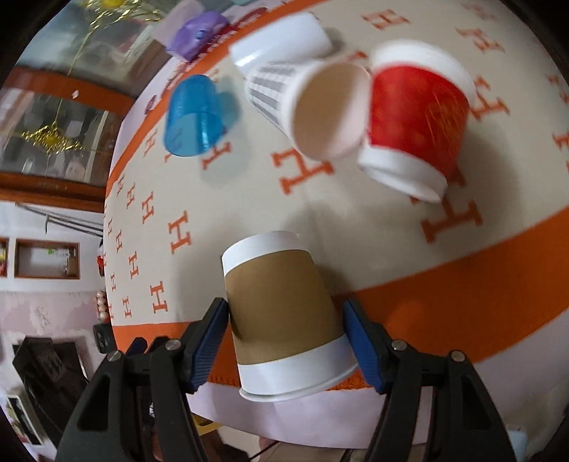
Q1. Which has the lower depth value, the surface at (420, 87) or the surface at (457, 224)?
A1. the surface at (420, 87)

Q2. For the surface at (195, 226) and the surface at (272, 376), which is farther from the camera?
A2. the surface at (195, 226)

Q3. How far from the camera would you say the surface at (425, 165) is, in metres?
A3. 0.078m

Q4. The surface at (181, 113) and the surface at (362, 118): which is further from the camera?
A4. the surface at (181, 113)

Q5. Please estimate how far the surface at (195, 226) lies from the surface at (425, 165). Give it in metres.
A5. 0.222m

